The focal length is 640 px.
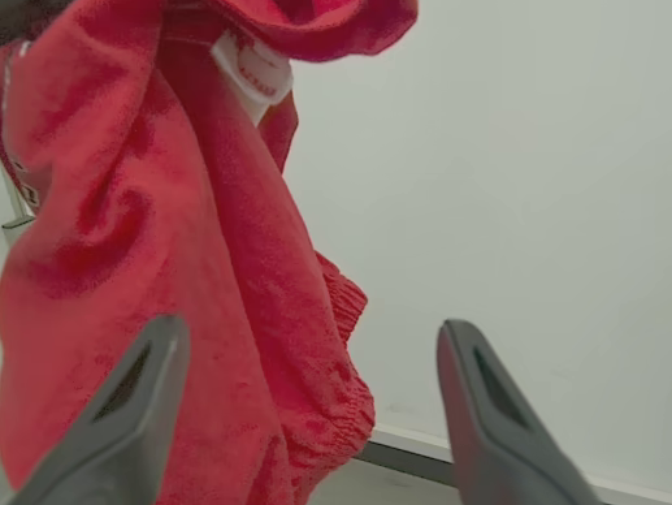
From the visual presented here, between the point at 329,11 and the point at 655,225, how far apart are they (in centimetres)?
51.2

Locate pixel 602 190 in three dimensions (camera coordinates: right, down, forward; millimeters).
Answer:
(244, -56, 591)

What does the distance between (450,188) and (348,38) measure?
53.6 centimetres

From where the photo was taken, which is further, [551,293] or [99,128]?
[551,293]

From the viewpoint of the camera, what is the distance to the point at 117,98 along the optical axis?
0.140 m

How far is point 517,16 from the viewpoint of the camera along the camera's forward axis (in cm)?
57.8

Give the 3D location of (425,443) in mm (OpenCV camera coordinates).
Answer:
(115, 247, 809)

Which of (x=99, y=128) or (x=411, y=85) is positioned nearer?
(x=99, y=128)

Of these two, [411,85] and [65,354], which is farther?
[411,85]

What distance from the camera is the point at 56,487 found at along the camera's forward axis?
7.3 cm

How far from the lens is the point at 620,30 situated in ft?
1.766

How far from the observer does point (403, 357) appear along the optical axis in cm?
79.0

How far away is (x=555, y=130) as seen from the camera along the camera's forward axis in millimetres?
595

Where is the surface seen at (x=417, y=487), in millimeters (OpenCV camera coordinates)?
(108, 314, 829)

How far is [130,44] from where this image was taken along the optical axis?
14.4 centimetres

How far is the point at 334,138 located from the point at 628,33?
0.314m

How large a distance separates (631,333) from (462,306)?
0.175 m

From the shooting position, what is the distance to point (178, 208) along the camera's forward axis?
0.139m

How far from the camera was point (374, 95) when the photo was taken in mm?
682

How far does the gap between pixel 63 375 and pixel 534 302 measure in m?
0.597

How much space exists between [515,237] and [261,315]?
529 millimetres
